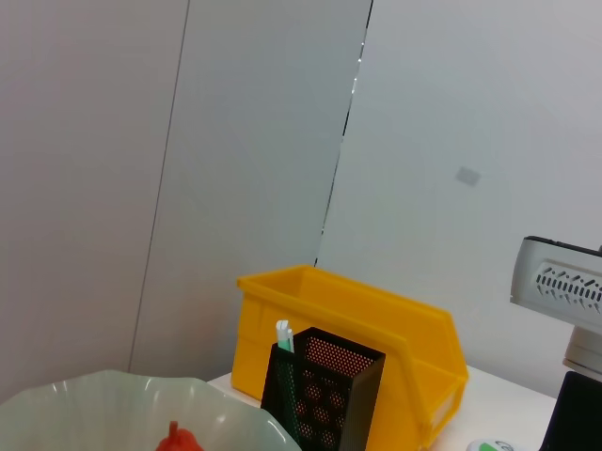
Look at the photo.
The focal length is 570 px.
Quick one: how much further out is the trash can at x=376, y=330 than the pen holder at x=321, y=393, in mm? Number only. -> 72
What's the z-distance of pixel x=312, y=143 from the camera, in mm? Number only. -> 806
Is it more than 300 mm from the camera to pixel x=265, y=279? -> Yes.
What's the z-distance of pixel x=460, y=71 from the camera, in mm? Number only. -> 814
